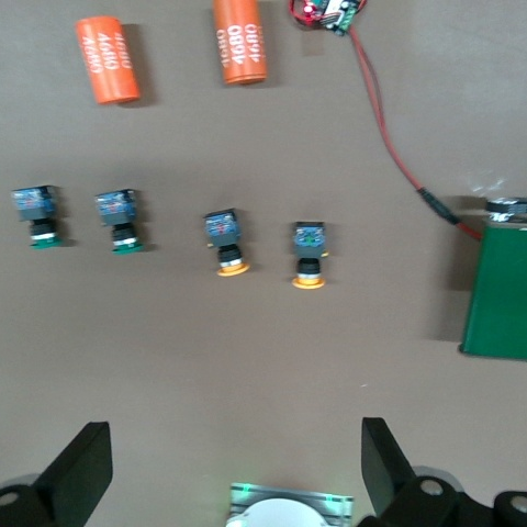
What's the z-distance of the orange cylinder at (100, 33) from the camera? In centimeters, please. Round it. 44 cm
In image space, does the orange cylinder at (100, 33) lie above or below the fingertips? Above
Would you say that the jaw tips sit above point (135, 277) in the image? No
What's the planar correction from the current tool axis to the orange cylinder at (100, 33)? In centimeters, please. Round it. Left: 16 cm; up: 28 cm
